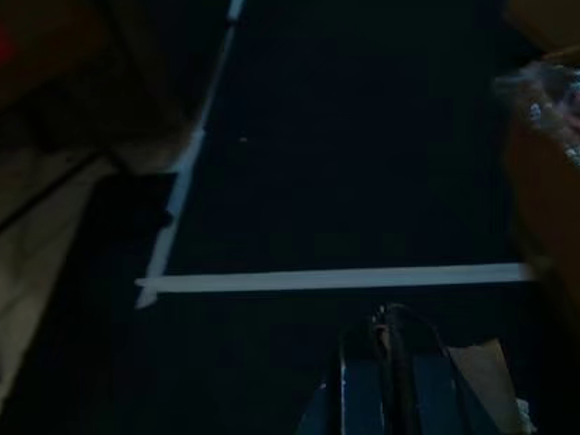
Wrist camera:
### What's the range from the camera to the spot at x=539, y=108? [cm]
64.6

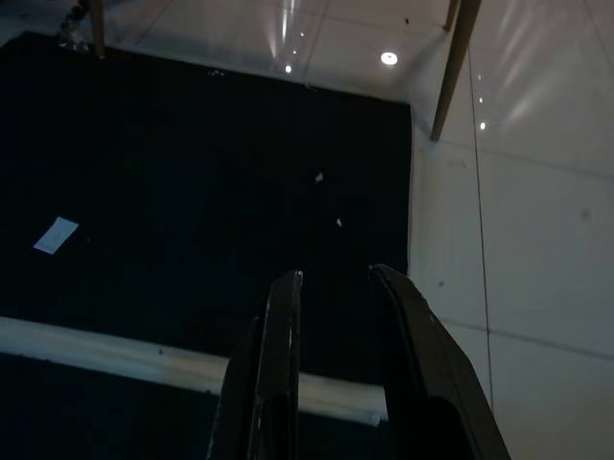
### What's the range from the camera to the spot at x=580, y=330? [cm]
84.7

